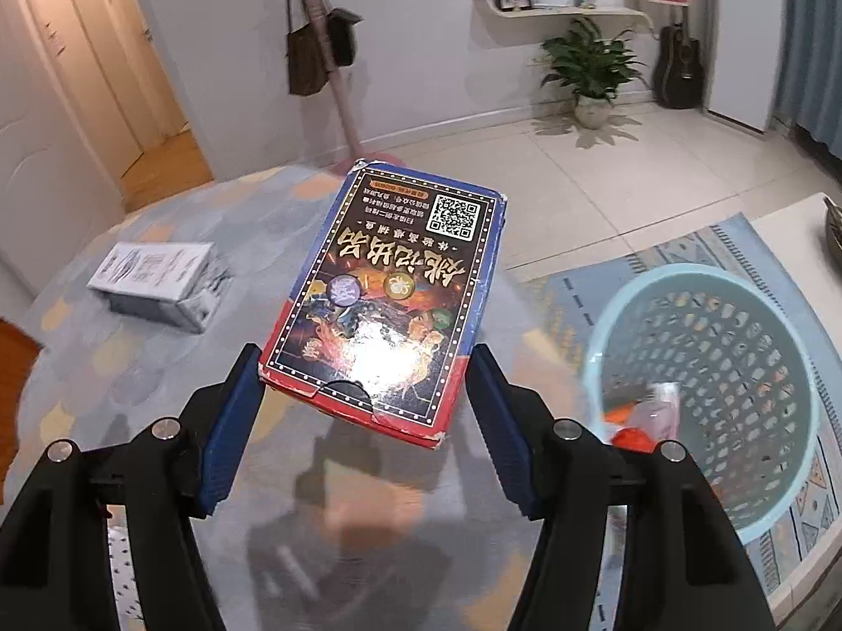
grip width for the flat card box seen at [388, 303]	6 centimeters
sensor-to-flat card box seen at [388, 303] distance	12 centimeters
